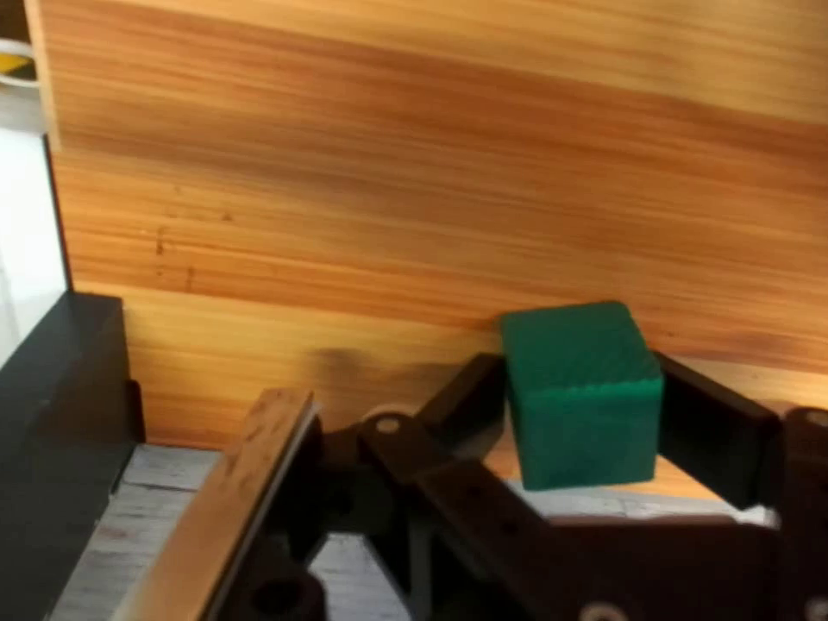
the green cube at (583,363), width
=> Approximately 3.2 cm.
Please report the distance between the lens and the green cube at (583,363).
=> Close to 13.8 cm.
